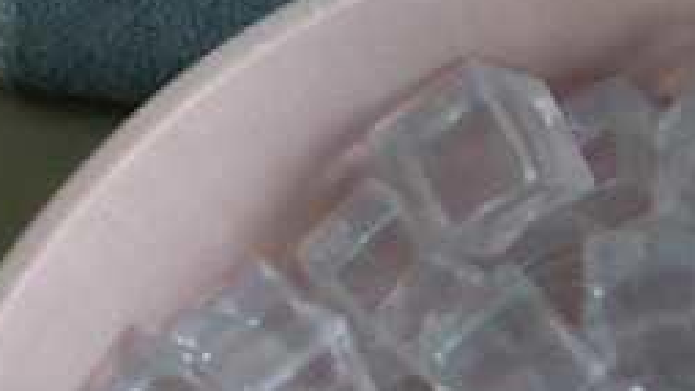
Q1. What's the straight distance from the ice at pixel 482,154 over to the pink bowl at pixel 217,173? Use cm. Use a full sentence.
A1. The actual distance between the ice at pixel 482,154 and the pink bowl at pixel 217,173 is close to 4.0 cm.

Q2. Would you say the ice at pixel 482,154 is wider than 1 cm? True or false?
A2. true

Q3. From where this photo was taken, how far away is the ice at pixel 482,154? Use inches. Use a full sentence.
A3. In camera coordinates, the ice at pixel 482,154 has a depth of 7.4 in.

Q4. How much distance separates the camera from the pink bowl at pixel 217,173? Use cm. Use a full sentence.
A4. In this image, the depth of the pink bowl at pixel 217,173 is roughly 17.7 cm.

